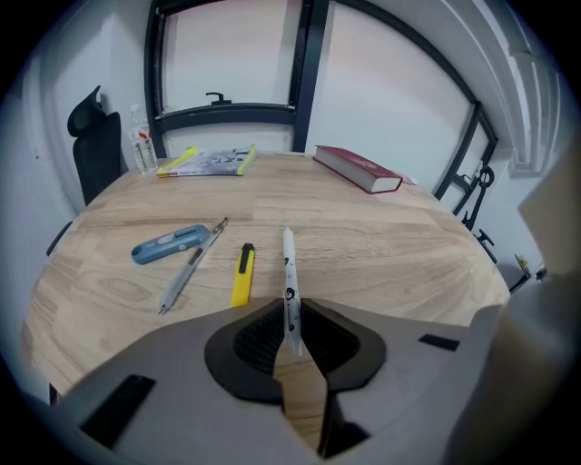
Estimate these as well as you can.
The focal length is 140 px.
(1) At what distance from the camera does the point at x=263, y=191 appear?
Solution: 10.4in from the camera.
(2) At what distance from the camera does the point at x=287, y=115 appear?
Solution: 25.0in from the camera.
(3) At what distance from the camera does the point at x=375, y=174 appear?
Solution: 11.7in from the camera.
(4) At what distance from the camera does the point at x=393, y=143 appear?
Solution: 29.9in from the camera.
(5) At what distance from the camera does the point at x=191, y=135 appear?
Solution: 25.6in from the camera.
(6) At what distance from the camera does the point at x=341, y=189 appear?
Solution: 12.4in from the camera.
